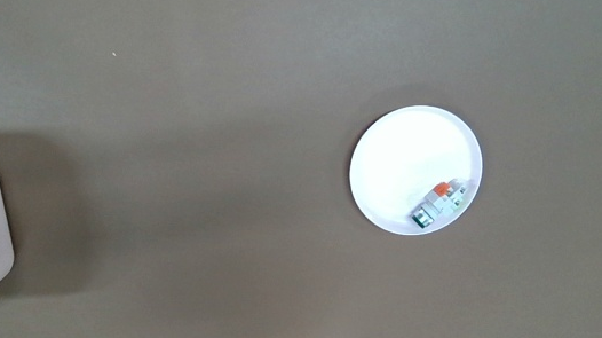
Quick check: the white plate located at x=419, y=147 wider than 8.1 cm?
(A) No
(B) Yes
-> B
